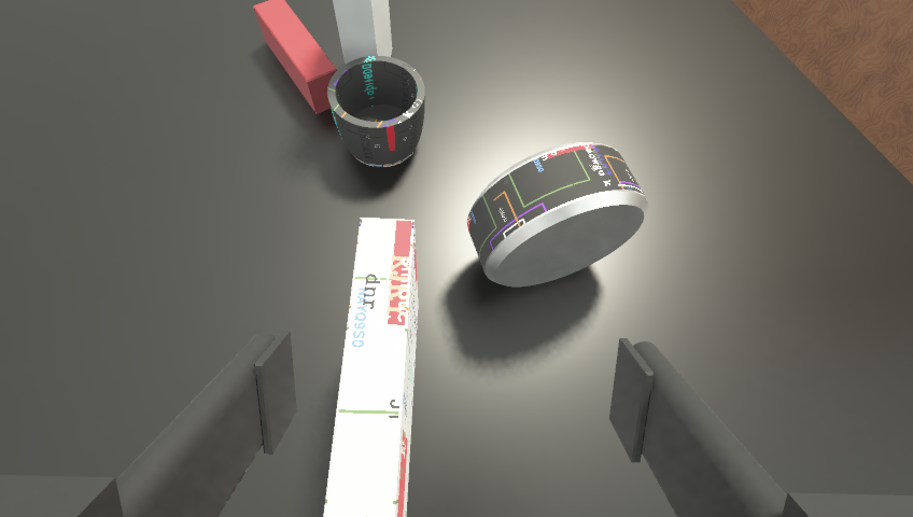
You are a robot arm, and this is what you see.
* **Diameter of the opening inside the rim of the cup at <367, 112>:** 0.047 m
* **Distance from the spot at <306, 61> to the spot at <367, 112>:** 0.047 m
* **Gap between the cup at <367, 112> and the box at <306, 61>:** 0.013 m
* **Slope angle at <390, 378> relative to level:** 0 degrees
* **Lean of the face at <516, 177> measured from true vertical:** 55 degrees
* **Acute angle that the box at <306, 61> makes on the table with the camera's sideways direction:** 56 degrees
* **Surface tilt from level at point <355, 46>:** 90 degrees
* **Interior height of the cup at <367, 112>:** 0.033 m
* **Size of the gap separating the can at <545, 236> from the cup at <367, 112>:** 0.069 m
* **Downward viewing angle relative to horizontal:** 64 degrees
